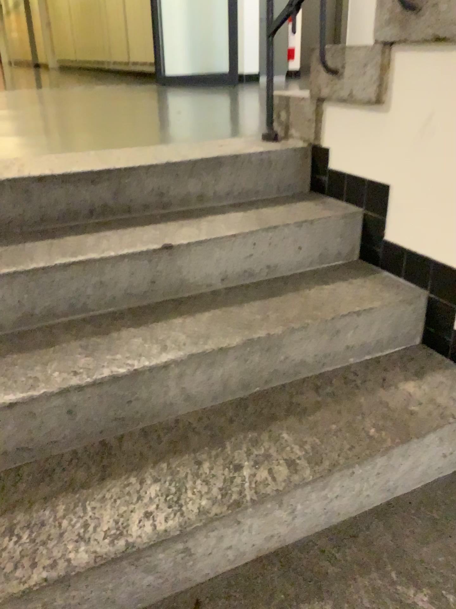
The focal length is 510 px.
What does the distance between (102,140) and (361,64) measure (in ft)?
3.28

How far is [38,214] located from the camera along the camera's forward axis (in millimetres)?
1450

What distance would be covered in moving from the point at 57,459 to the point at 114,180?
2.73 ft

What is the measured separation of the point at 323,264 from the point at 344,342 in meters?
0.33

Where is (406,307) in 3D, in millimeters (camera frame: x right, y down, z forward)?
(500, 25, 1419)

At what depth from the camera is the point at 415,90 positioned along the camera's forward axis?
4.28 feet

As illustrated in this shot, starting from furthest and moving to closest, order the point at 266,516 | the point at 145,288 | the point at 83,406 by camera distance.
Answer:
1. the point at 145,288
2. the point at 83,406
3. the point at 266,516

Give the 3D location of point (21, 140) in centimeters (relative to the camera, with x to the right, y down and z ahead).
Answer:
(-82, -63, 203)

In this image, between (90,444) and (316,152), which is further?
(316,152)

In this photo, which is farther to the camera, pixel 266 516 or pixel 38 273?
pixel 38 273

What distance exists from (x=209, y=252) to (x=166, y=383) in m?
0.42

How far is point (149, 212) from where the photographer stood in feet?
5.17

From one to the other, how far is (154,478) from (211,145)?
1.18 meters

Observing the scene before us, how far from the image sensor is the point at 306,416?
119cm

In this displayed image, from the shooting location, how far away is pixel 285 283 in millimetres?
1496

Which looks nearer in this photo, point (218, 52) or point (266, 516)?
point (266, 516)

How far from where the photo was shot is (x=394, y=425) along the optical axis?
115cm

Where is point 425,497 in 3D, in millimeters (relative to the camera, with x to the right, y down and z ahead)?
(455, 457, 1168)

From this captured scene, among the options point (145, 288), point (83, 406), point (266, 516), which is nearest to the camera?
point (266, 516)

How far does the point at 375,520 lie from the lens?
1.11m

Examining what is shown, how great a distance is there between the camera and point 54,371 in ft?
3.59

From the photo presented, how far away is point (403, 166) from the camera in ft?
4.58

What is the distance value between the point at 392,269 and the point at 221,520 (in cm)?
90
